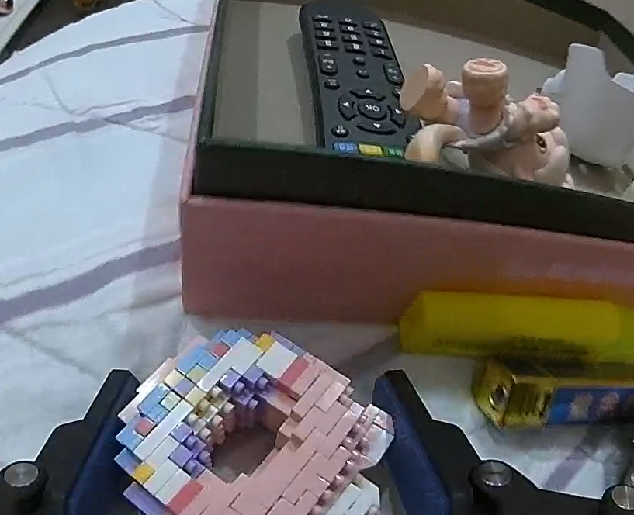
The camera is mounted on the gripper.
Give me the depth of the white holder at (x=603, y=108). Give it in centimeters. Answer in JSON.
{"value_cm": 19.2}
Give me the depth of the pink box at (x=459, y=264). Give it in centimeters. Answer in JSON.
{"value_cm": 12.0}
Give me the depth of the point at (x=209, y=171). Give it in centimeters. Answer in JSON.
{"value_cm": 9.4}
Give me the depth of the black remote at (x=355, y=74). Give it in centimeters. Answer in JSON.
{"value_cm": 19.3}
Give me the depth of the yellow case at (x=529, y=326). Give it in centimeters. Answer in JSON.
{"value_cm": 13.0}
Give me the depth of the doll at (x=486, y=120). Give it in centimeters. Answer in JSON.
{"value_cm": 14.1}
